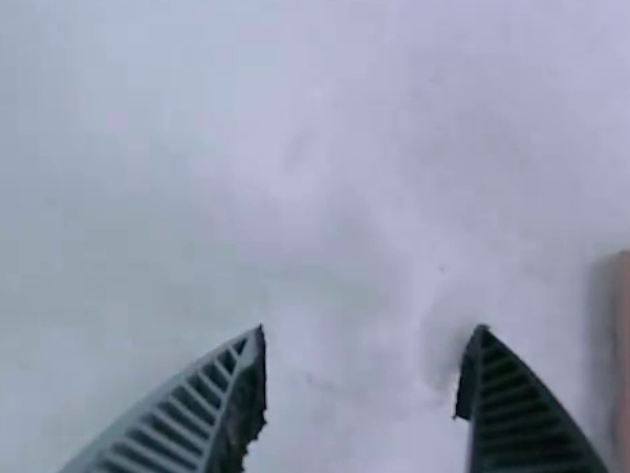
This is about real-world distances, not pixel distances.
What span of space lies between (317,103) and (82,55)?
0.178 ft

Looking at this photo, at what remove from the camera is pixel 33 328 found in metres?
0.145

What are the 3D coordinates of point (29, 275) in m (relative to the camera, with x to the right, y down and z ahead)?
(-0.067, 0.009, 0.144)

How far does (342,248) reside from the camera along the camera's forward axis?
141 mm

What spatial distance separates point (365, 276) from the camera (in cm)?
14.2

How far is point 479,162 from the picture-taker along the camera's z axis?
13.9cm

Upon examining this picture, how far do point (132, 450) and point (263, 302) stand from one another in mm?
56

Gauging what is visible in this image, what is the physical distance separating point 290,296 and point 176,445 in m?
0.054

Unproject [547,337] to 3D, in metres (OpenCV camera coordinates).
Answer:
(0.054, 0.023, 0.143)

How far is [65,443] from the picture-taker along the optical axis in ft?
0.485

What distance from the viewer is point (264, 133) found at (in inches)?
5.49

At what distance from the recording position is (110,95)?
0.457 ft

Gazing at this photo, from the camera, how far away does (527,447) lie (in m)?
0.095

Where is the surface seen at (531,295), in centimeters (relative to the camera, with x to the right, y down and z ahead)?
(4.9, 1.4, 14.2)

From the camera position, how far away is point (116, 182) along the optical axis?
141mm

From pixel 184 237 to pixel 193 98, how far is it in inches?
1.25

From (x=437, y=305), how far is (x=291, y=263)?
0.035 m
